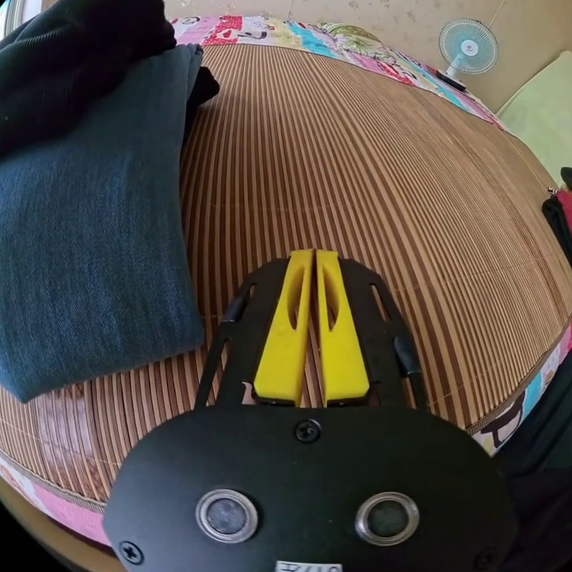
how far is it the spot at (490, 101) to the spot at (251, 428)
Give it in cm. Number only.
263.9
depth from camera for the spot at (396, 185)
Give it in cm. Number only.
23.7
How far do you reckon the spot at (396, 185) is from the spot at (196, 215) (cm)? Number only.
23.3
What's the depth to the spot at (431, 230) (cm)? Number only.
22.0
Please report the distance between the lens and the spot at (251, 428). Give it in cm. Number only.
5.3
Is the spot at (362, 207) out past 50cm from the camera? (Y/N)
N
Which of the spot at (439, 184) and the spot at (196, 215) is at the greater distance from the camera?
spot at (439, 184)
Between the spot at (439, 184) and the spot at (431, 230), what's the distance (cm)? Number only.
11.2
